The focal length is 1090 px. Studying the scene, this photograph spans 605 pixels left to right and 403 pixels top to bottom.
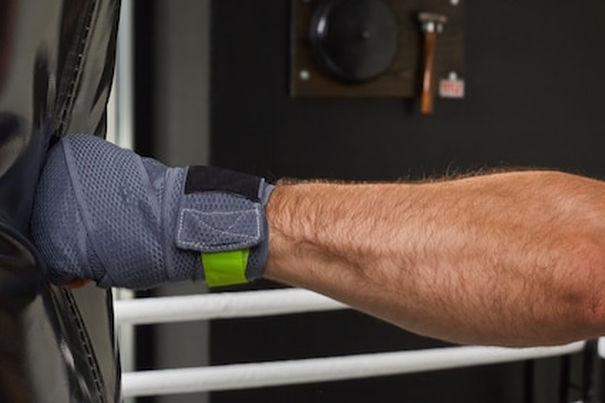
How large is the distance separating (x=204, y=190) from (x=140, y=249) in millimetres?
73

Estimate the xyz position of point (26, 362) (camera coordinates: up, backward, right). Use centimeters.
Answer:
(-12, -82, -21)

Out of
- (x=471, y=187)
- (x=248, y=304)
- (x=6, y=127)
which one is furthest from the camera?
(x=248, y=304)

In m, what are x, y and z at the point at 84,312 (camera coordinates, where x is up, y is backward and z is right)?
(-0.10, -0.98, -0.20)

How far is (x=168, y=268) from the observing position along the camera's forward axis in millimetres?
887

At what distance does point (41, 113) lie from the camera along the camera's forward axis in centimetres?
84

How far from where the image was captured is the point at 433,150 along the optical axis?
93.4 inches

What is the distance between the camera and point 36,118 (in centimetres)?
83

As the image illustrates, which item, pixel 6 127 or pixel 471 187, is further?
pixel 471 187

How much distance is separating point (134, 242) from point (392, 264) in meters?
0.21

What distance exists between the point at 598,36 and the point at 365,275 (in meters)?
1.76

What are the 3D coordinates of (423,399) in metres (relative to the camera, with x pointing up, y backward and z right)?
(-0.44, -2.41, 0.27)

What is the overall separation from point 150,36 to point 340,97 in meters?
0.42

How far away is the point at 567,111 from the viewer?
2.50 metres

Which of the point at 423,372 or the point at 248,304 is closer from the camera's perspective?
the point at 248,304

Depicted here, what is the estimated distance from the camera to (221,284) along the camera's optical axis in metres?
0.92

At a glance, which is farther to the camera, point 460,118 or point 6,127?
point 460,118

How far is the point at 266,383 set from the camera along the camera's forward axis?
1921 mm

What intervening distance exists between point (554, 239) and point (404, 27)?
145 cm

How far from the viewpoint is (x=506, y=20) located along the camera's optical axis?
94.7 inches

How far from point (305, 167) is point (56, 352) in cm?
142

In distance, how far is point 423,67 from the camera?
2.29 meters

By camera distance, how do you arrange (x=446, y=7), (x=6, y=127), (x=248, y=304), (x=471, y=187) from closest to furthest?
(x=6, y=127) → (x=471, y=187) → (x=248, y=304) → (x=446, y=7)
